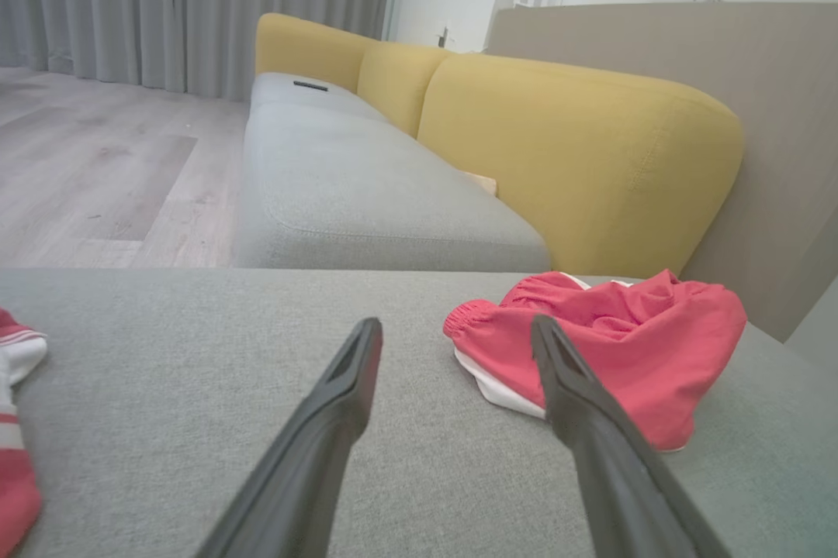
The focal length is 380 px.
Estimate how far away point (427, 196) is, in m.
0.724
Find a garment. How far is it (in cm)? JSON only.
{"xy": [655, 330], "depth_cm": 27.3}
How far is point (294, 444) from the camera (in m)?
0.067
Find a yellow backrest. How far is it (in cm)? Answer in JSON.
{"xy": [606, 148], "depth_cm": 72.2}
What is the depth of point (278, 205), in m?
0.584
